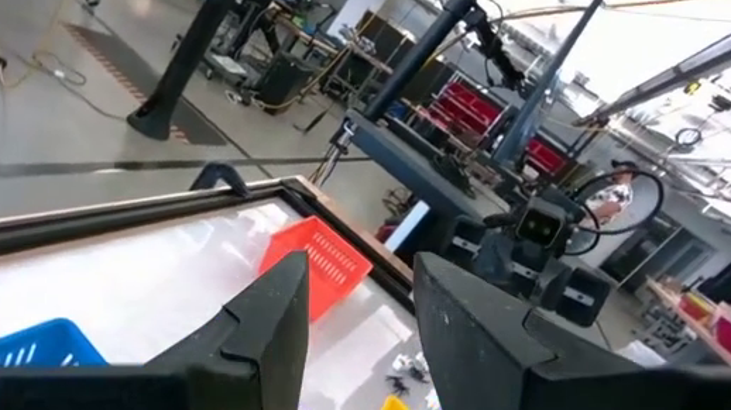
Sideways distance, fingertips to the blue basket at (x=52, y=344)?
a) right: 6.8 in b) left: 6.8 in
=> b) left: 6.8 in
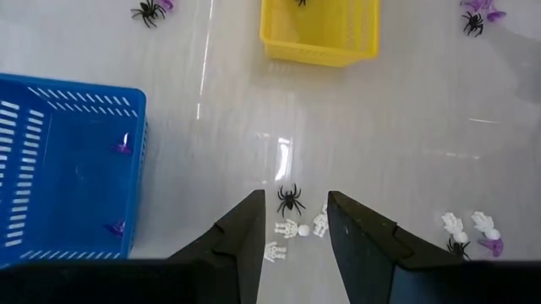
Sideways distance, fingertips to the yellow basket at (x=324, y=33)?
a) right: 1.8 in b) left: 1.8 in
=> a) right: 1.8 in
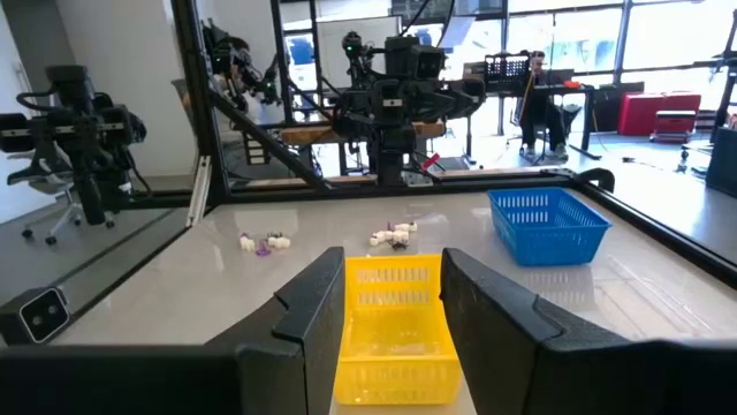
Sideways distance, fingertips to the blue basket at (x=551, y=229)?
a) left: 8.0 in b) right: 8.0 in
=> b) right: 8.0 in
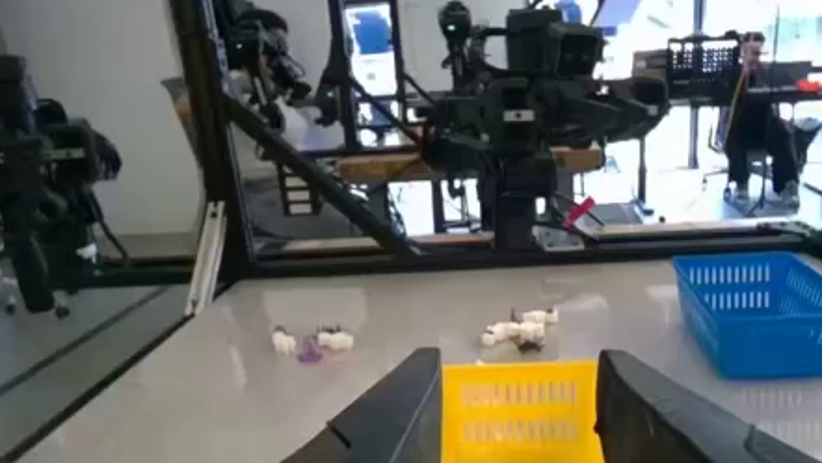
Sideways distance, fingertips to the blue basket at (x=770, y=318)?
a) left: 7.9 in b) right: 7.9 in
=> b) right: 7.9 in
